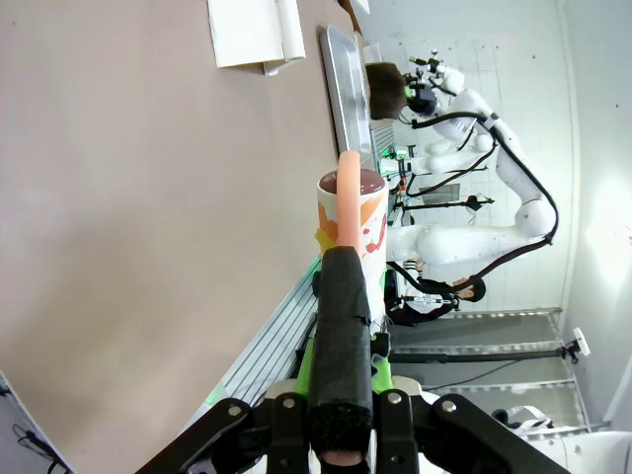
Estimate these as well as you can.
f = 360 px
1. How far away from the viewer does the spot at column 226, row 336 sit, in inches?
Somewhere near 15.4 inches.
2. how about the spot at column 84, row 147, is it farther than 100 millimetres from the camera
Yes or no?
Yes.
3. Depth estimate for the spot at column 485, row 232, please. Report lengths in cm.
The spot at column 485, row 232 sits about 102.2 centimetres away.
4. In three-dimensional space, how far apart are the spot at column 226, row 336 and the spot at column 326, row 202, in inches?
Around 10.5 inches.
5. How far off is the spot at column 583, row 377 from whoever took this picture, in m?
It's 2.850 metres away.
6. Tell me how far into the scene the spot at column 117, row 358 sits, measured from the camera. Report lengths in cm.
Close to 24.4 centimetres.
